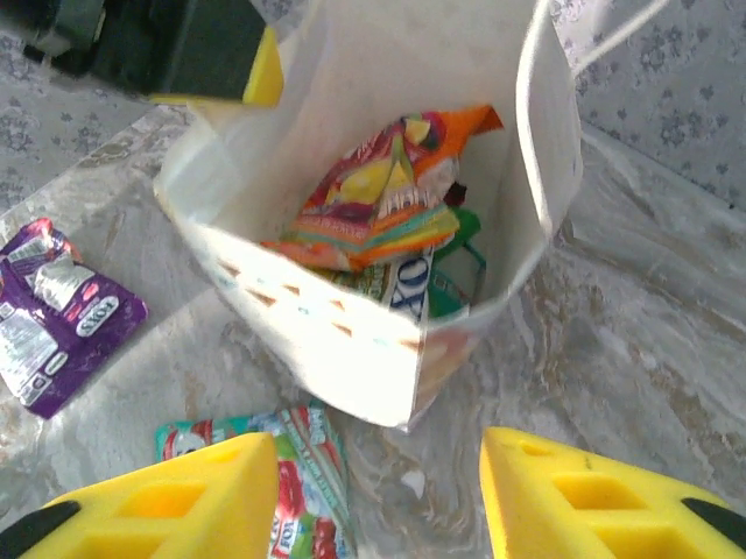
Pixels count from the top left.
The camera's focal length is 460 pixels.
Ignoring sideways offset, the teal packet located at column 297, row 489 is ahead of the fingertips along the approach axis by 6.9 in.
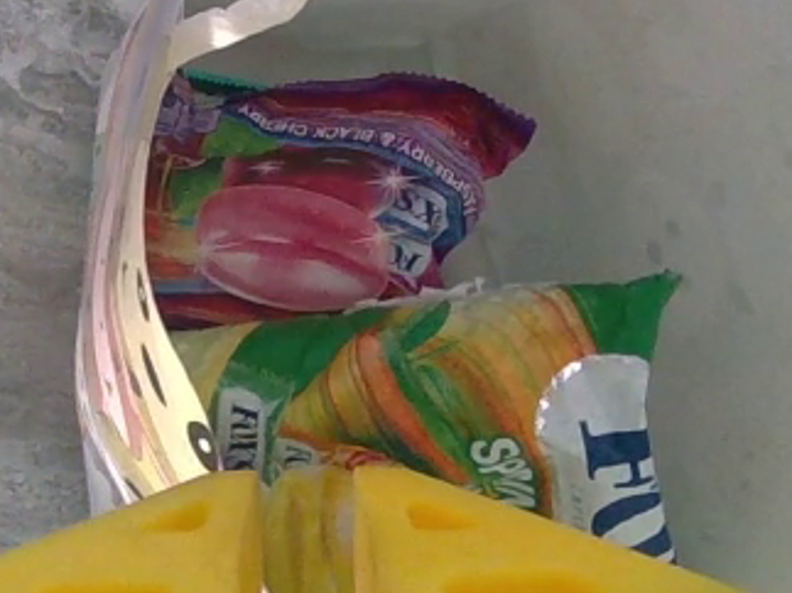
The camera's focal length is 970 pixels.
Ignoring sideways offset, the purple-red snack located at column 315, row 211 is ahead of the fingertips along the approach axis by 5.9 in.
